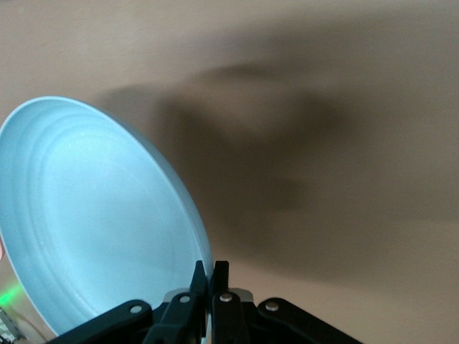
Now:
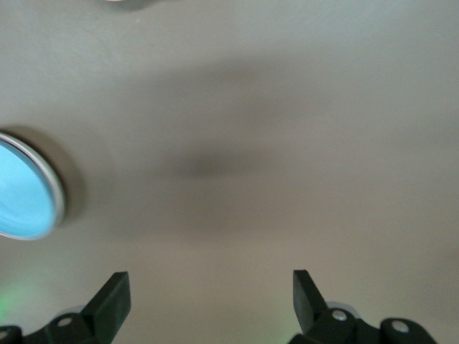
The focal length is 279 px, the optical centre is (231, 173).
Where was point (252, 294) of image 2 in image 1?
out of view
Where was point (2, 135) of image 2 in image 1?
out of view
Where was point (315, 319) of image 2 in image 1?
on the gripper
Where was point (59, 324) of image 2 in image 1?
on the gripper
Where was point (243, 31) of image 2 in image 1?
[131, 21]
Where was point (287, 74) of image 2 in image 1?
[200, 85]
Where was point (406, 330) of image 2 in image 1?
on the gripper
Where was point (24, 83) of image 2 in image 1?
out of view
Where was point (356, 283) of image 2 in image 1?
out of view
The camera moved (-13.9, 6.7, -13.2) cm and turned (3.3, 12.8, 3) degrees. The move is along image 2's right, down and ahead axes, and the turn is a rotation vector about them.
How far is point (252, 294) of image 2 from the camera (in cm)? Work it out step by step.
Same point in image 1: out of view, so can't triangulate
Depth ~ 50.1 cm
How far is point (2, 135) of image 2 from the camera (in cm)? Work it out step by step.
Same point in image 1: out of view, so can't triangulate
Depth ~ 41.7 cm
